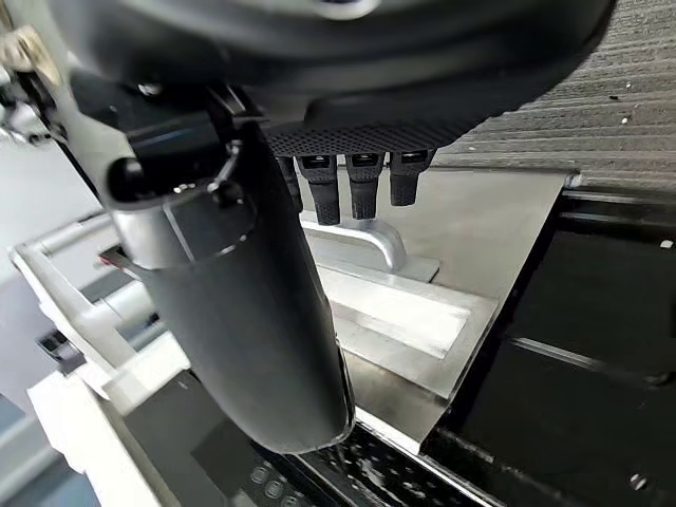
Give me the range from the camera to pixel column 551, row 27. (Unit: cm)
~3.9 cm
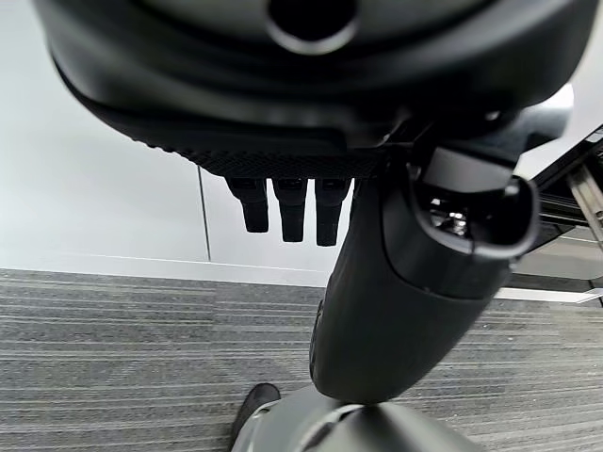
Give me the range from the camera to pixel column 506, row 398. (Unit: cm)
~66.8 cm
